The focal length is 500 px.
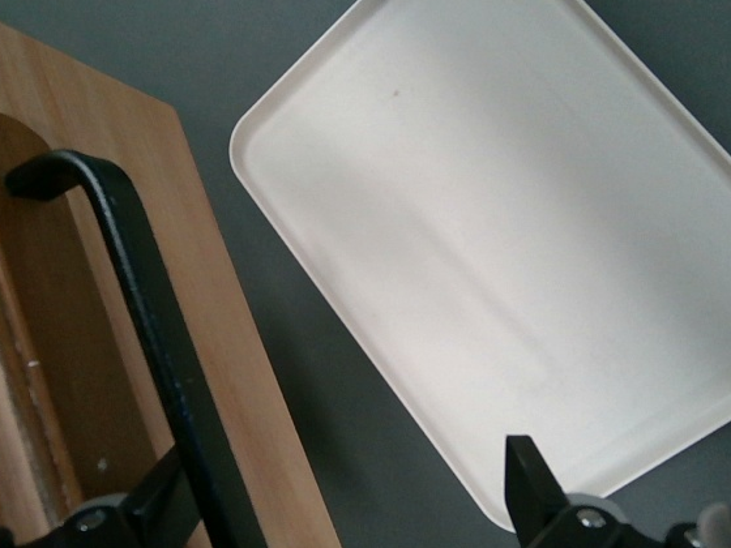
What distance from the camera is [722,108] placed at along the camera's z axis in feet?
1.03

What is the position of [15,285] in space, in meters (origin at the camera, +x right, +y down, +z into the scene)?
(-0.086, 0.003, 0.126)

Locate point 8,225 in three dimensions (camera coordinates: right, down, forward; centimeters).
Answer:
(-9.1, -1.2, 13.0)

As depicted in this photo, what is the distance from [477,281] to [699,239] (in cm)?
14.7

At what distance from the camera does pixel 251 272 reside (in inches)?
16.52

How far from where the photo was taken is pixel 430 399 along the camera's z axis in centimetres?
37.5

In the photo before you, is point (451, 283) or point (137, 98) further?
point (451, 283)

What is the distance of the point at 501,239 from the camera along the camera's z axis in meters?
0.36

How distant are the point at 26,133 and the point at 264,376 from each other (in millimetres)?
130

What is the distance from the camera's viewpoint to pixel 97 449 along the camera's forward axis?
130 mm

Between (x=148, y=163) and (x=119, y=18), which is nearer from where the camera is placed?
(x=148, y=163)

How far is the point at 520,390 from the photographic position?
35.5 centimetres

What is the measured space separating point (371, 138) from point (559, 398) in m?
0.23

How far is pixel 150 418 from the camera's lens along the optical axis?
0.15 meters

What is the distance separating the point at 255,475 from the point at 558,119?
29.6cm

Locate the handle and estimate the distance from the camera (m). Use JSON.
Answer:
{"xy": [144, 325], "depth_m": 0.119}

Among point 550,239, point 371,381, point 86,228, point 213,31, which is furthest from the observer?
point 213,31

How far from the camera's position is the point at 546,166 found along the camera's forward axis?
0.35 m
